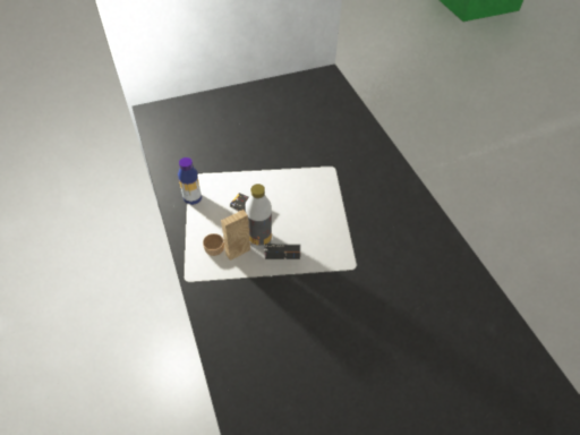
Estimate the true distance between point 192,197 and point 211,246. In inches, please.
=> 5.5
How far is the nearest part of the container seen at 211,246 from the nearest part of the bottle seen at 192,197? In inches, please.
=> 4.6
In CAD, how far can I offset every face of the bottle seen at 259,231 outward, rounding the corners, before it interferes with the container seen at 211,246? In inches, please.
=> 2.2
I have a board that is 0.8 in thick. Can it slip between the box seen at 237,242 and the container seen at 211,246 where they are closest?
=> no
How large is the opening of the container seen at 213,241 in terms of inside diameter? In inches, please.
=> 1.7
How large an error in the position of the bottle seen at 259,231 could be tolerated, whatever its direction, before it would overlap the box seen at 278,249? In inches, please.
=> 0.3
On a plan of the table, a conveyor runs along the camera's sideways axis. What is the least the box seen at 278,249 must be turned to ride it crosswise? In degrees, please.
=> 88
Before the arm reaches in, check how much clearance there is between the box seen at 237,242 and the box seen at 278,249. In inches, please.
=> 1.3
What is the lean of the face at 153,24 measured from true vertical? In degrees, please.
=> 0
